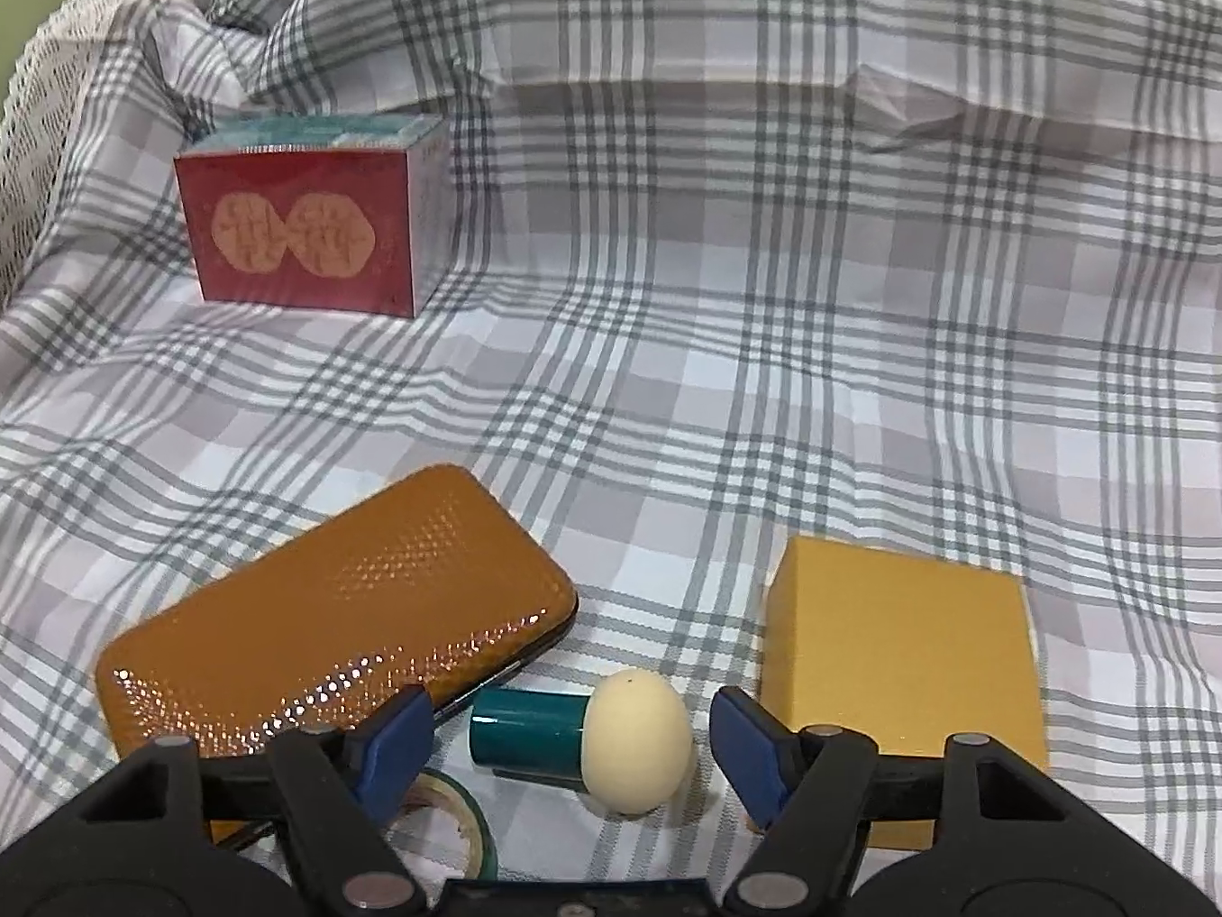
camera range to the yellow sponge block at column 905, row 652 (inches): 6.8
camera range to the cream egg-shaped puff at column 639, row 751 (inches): 6.3
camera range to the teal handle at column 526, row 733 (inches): 6.6
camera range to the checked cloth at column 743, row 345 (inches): 12.4
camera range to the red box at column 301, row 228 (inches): 11.4
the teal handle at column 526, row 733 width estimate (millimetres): 30
